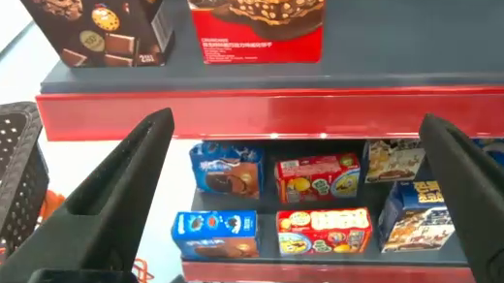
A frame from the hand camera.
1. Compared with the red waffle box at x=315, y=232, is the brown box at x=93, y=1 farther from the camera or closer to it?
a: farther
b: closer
b: closer
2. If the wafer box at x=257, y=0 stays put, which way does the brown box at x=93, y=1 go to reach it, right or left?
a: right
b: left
a: right
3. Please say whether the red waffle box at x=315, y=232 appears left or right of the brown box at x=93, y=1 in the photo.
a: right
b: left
a: right
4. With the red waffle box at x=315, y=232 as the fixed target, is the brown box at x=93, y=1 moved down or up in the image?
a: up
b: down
b: down
